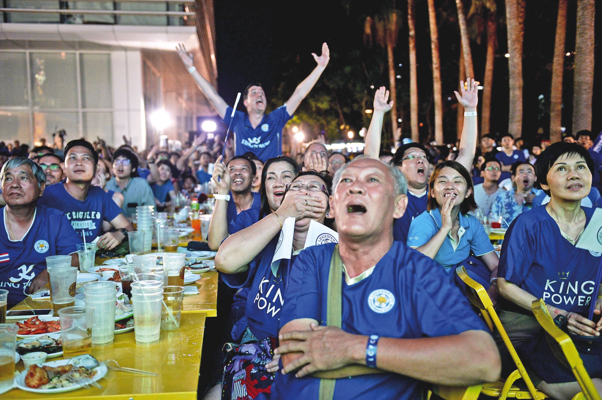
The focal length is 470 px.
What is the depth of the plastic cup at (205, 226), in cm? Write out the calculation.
Edges: (205, 214), (205, 240)
True span: about 28.9 cm
Span in pixels = 240 - 214 = 26 px
Depth = focal length * true span / span in pixels = 470 * 28.9 / 26 = 522.4 cm
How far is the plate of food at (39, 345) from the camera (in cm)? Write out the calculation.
Edges: (16, 350), (61, 344)
True span: about 21.7 cm
Span in pixels = sqrt((61 - 16)^2 + (350 - 344)^2) = 45 px
Depth = focal length * true span / span in pixels = 470 * 21.7 / 45 = 226.6 cm
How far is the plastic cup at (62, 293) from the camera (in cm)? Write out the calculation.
Edges: (52, 268), (57, 315)
True span: about 27.7 cm
Span in pixels = sqrt((57 - 52)^2 + (315 - 268)^2) = 47 px
Depth = focal length * true span / span in pixels = 470 * 27.7 / 47 = 277.0 cm
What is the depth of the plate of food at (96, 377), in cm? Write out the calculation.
Edges: (14, 385), (106, 367)
True span: about 39.2 cm
Span in pixels = sqrt((106 - 14)^2 + (385 - 367)^2) = 94 px
Depth = focal length * true span / span in pixels = 470 * 39.2 / 94 = 196.0 cm
